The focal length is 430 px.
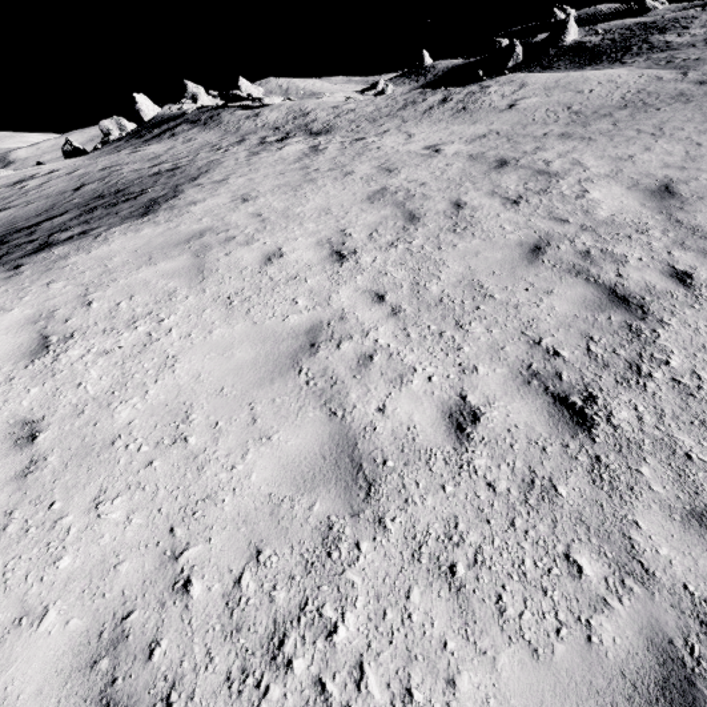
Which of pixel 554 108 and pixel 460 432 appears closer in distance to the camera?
pixel 460 432

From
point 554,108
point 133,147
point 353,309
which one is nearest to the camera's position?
point 353,309

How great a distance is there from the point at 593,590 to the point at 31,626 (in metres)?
3.75

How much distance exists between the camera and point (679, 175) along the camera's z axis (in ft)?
28.4

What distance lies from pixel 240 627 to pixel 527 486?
2.36m

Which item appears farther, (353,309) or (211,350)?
(353,309)

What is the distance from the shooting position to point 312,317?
5461 mm

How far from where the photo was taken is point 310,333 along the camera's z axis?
5.20 metres

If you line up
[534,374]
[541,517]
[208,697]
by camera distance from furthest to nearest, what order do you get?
[534,374], [541,517], [208,697]

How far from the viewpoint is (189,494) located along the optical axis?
144 inches

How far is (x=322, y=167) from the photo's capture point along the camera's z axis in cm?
1254

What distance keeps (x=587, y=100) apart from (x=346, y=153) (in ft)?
36.1

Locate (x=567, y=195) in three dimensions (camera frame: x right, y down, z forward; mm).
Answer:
(4412, -3275, 8489)

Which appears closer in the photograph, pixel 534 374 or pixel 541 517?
pixel 541 517

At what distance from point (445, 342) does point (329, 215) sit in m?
4.59

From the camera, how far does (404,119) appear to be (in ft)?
68.8

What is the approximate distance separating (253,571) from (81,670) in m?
1.11

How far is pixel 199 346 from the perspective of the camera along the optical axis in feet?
16.7

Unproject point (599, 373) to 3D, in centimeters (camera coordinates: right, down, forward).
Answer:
(257, 20, 440)

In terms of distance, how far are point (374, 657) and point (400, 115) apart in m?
24.1

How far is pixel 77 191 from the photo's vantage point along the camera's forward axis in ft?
49.3

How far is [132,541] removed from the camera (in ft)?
11.1

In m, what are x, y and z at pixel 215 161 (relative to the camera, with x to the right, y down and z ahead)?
(-5.09, -7.09, 15.43)
